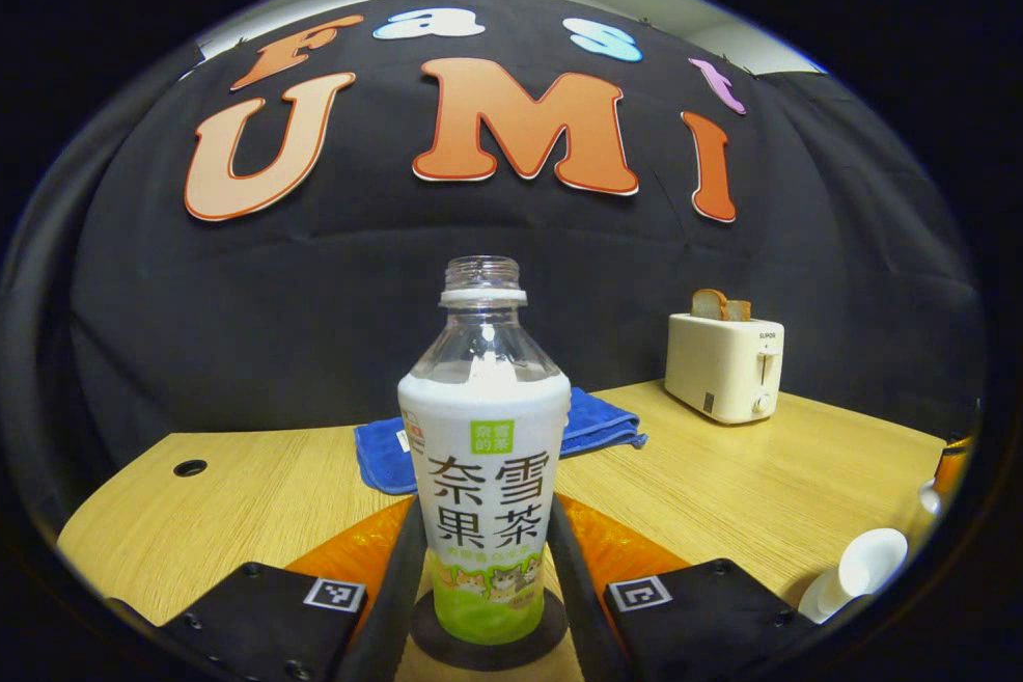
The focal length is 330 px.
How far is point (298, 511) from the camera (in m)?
0.26
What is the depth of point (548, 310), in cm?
51.6
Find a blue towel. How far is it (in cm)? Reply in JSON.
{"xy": [602, 425], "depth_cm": 39.0}
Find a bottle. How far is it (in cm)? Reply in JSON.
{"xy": [487, 388], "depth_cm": 9.7}
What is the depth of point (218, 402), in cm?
42.1
